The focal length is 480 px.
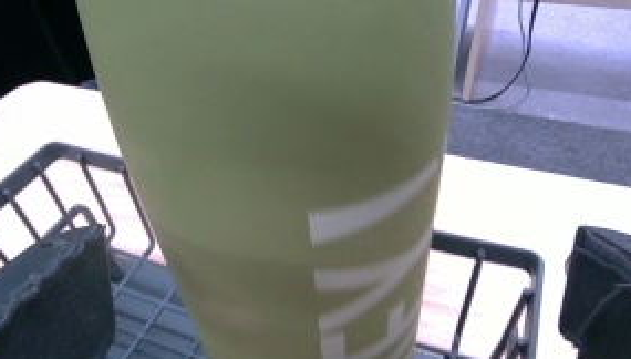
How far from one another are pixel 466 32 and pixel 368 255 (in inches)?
59.41

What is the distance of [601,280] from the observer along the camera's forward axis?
7.9cm

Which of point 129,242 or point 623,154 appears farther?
point 623,154

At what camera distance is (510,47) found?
1546mm

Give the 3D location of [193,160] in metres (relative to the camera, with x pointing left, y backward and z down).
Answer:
(0.019, -0.075, -0.003)

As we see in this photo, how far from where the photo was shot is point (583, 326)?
82 mm

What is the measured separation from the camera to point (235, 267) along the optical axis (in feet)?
0.29

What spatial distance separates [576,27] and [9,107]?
61.66 inches

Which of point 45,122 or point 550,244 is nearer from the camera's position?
point 550,244

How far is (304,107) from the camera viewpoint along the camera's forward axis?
0.224 feet

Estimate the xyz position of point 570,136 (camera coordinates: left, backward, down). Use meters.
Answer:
(-0.756, -1.471, -0.126)

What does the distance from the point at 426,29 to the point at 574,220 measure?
11.37 inches

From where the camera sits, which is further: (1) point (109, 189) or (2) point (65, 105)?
(2) point (65, 105)

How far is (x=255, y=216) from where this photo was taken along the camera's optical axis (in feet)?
0.26

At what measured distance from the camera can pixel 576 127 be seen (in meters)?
1.50

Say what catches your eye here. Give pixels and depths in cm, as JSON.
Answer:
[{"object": "bottle", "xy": [271, 169], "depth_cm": 7.3}]

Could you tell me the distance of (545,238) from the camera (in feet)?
1.00
